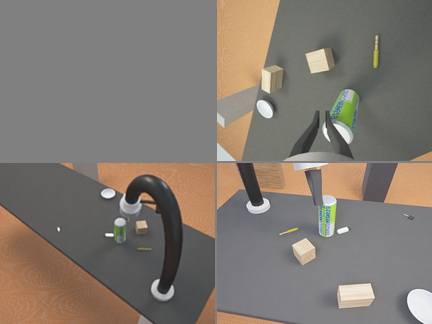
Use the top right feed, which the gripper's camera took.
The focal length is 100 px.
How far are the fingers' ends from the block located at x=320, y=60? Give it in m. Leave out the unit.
0.123
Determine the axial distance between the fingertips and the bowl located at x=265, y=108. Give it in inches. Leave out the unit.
9.9
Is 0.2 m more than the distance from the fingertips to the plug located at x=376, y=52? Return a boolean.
True
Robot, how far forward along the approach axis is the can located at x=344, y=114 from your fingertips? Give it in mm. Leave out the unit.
16
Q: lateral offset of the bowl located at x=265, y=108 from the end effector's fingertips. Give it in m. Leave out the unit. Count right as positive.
-0.252
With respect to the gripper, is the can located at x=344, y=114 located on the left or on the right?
right
